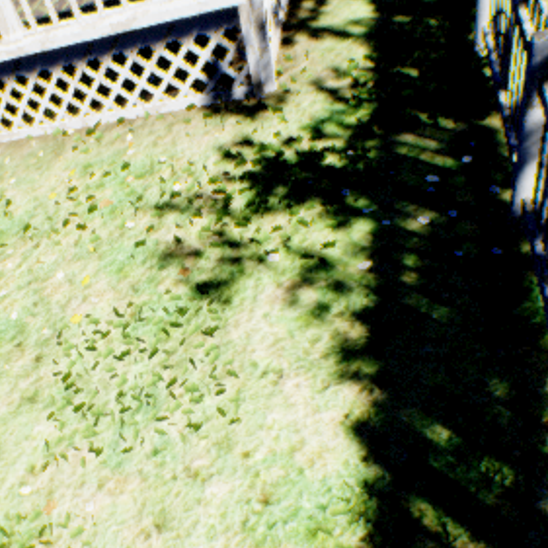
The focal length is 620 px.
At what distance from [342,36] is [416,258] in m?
3.76

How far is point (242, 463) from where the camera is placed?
363cm

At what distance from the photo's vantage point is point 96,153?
6757 mm

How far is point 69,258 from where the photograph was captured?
17.8 ft

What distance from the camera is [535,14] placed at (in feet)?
14.3

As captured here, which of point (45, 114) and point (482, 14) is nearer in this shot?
point (482, 14)

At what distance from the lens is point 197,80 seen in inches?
295

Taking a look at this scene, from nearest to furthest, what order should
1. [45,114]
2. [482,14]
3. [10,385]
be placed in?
1. [10,385]
2. [482,14]
3. [45,114]

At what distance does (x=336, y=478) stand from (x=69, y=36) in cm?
518

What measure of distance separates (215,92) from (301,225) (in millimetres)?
2508

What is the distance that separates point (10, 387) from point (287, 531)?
94.1 inches

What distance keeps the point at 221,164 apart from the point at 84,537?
3757 millimetres

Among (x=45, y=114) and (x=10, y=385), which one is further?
(x=45, y=114)

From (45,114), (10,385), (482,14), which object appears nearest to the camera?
(10,385)

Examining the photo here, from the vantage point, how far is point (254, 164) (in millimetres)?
5919

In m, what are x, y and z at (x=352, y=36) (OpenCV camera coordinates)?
(0.74, -2.52, 7.45)

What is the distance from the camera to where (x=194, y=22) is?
6.46m

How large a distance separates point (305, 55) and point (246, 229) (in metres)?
2.88

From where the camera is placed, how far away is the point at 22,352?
183 inches

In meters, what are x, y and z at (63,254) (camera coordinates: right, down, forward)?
(-1.94, -0.18, 5.50)

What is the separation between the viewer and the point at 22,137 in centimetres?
740

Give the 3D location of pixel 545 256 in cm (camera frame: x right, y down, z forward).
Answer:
(153, -7, 410)
